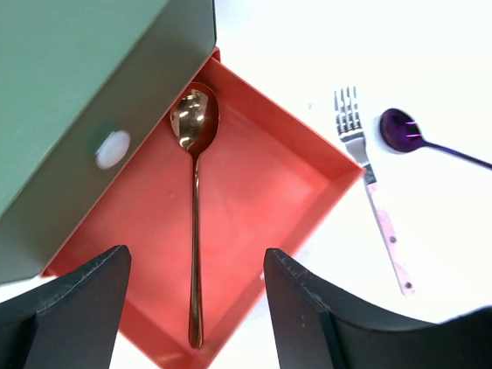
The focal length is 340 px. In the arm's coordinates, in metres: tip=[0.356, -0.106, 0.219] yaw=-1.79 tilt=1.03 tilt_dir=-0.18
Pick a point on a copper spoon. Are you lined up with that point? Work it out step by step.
Copper spoon: at (196, 115)
Where the gripper would land if lowered straight down: (211, 259)
Offset right in the picture: about -0.011 m
Offset up in the picture: about 0.108 m
Picture right, in the arm's axes = (cos(yaw), sin(yaw)) = (cos(-1.79), sin(-1.79)) = (-0.217, -0.976)
Picture up, in the arm's axes = (-sin(yaw), cos(yaw)) = (0.976, -0.217)
Move = offset right * picture right + offset up * picture up = -0.011 * (-0.217, -0.976) + 0.108 * (0.976, -0.217) = (0.108, -0.013) m
Target = tip + move = (0.356, -0.106) + (0.108, -0.013) = (0.464, -0.119) m
Distance to move = sqrt(0.108^2 + (-0.013)^2) = 0.109 m
Lined up (within 0.02 m)? 0.109 >= 0.02, so no
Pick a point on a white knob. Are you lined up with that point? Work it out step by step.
White knob: at (114, 148)
Where the gripper would land if lowered straight down: (211, 259)
Offset right in the picture: about -0.044 m
Offset up in the picture: about 0.053 m
Picture right, in the arm's axes = (cos(yaw), sin(yaw)) = (cos(-1.79), sin(-1.79)) = (-0.217, -0.976)
Picture up, in the arm's axes = (-sin(yaw), cos(yaw)) = (0.976, -0.217)
Move = offset right * picture right + offset up * picture up = -0.044 * (-0.217, -0.976) + 0.053 * (0.976, -0.217) = (0.061, 0.031) m
Target = tip + move = (0.356, -0.106) + (0.061, 0.031) = (0.417, -0.075) m
Distance to move = sqrt(0.061^2 + 0.031^2) = 0.068 m
Lined up (within 0.02 m)? 0.068 >= 0.02, so no
